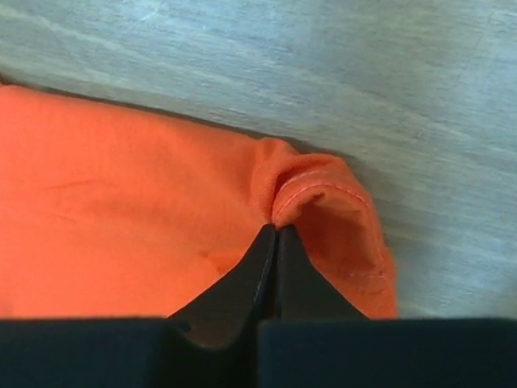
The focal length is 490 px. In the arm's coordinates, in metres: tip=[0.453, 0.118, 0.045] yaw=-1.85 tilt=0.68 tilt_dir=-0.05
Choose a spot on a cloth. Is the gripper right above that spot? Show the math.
Cloth: at (54, 207)
Spot straight below the gripper: (295, 214)
Gap right in the image ≈ -0.091 m
Gap up in the image ≈ 0.001 m
Image right, in the arm's axes = (cos(yaw), sin(yaw)) = (cos(-1.85), sin(-1.85)) = (-0.276, -0.961)
Image up, in the arm's axes = (-sin(yaw), cos(yaw)) = (0.961, -0.276)
Move = gap right × image right + gap up × image up = -0.091 × (-0.276, -0.961) + 0.001 × (0.961, -0.276) = (0.026, 0.087) m
Target = tip + move = (0.453, 0.118) + (0.026, 0.087) = (0.479, 0.205) m
Distance to move = √(0.026² + 0.087²) = 0.091 m
Lined up (within 0.02 m)? 0.091 ≥ 0.02, so no
